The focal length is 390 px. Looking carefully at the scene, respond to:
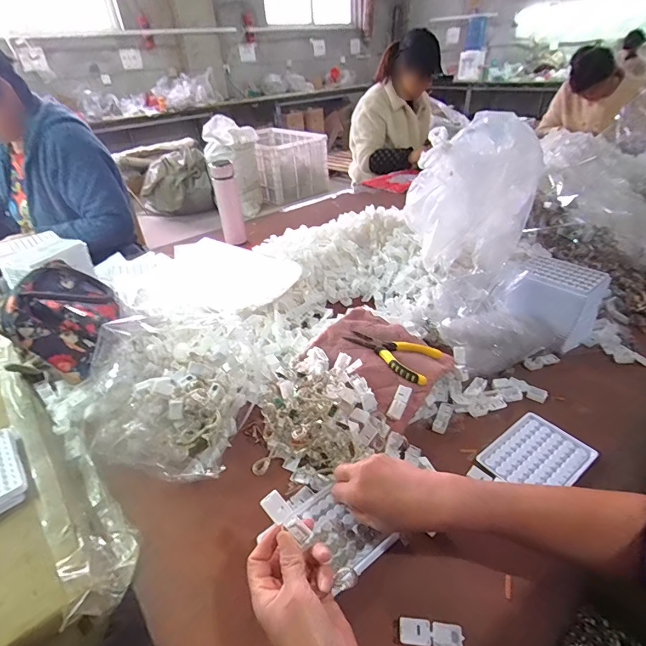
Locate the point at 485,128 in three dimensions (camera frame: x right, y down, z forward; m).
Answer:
(0.307, -0.370, 0.740)

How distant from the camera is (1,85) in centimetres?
110.6

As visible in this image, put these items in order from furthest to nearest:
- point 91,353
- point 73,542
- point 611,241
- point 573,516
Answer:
point 611,241 > point 91,353 > point 73,542 > point 573,516

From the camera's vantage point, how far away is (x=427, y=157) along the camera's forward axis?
2.456 feet

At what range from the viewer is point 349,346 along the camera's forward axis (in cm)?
64.3

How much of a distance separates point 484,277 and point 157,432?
1.900ft

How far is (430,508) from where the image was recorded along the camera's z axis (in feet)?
1.231

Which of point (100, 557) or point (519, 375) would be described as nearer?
point (100, 557)

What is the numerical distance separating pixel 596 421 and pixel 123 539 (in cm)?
65.5

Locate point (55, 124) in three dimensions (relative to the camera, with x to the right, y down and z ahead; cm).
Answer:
(-80.0, -59.5, 116.7)

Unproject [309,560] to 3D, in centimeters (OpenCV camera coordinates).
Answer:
(-1.3, 21.4, 35.1)

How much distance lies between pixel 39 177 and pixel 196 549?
1.252m

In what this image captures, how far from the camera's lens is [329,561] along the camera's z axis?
0.407m

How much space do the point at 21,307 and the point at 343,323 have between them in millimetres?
501

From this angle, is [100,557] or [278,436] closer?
[100,557]

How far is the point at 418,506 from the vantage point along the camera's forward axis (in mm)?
376

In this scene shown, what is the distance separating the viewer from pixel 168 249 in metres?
1.196

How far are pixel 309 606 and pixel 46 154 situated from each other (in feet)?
4.471

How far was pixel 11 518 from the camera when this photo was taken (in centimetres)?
44.5

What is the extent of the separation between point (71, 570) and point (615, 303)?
3.167ft

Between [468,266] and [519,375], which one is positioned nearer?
[519,375]

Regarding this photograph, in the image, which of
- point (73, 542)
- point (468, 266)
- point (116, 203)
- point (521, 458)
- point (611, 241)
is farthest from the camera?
point (116, 203)

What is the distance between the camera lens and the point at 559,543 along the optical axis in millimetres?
361
